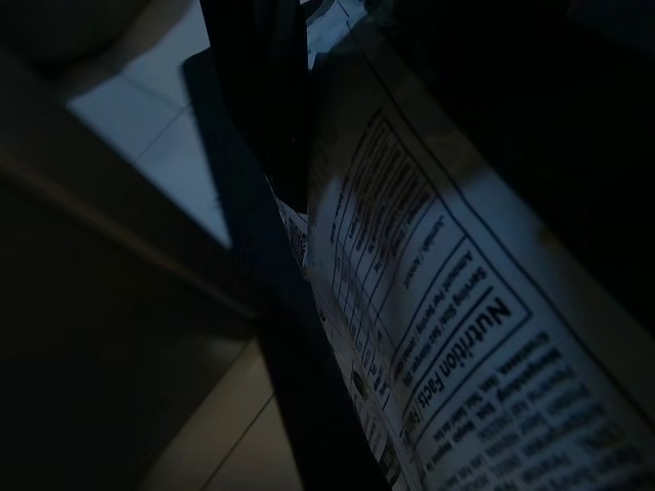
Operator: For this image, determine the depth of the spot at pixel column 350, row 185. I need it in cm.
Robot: 7.4 centimeters.
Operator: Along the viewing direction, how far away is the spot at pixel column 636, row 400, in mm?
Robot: 55 millimeters.
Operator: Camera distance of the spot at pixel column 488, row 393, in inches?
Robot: 2.9 inches.
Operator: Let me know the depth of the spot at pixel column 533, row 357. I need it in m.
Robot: 0.066 meters.
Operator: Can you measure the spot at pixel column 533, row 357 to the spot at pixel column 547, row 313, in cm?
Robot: 0.8 centimeters.
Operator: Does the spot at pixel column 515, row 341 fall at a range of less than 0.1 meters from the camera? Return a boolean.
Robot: True
